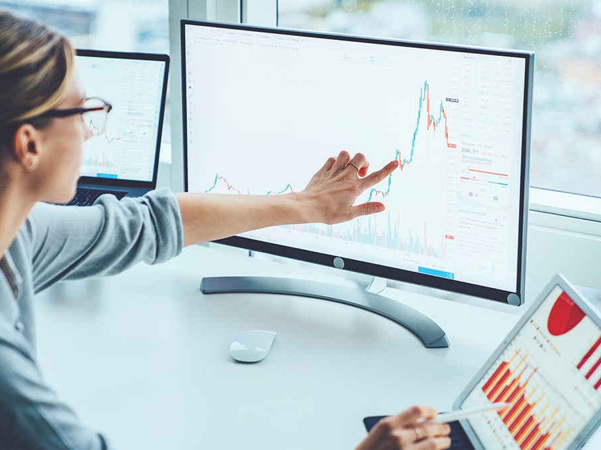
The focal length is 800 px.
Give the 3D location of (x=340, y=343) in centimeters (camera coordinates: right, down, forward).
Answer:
(6, 19, 130)

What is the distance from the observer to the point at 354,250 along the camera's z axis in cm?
140

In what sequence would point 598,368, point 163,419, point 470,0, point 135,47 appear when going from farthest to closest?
point 135,47 > point 470,0 > point 163,419 > point 598,368

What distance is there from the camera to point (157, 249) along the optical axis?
4.25 ft

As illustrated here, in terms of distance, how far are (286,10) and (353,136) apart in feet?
1.88

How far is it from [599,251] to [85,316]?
92 centimetres

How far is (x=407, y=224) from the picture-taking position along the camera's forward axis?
1.33m

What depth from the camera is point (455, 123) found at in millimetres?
1238

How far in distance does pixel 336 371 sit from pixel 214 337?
22cm

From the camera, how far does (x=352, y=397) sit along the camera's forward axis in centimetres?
115

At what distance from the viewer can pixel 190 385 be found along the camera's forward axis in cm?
117

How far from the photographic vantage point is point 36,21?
95 cm

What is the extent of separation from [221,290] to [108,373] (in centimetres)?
33

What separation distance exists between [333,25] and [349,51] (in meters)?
0.45

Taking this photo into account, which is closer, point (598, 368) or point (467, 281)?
point (598, 368)

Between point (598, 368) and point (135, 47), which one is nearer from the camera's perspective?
point (598, 368)

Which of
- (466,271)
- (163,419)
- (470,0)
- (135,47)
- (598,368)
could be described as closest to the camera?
(598,368)

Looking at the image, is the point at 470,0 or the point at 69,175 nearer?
the point at 69,175

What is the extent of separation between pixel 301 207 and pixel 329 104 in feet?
0.59

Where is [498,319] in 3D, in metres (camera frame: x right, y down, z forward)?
(0.35, 0.17, 1.42)

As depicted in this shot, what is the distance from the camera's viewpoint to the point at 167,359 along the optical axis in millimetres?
1242

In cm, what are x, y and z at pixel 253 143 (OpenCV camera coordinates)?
(-8, -15, 142)

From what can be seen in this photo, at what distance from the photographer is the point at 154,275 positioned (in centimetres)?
157
